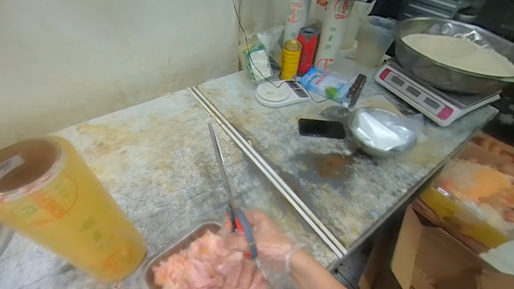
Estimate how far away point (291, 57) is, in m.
0.93
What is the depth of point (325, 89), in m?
0.94
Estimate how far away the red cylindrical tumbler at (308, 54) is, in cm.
98.0
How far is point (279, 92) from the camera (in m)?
0.89
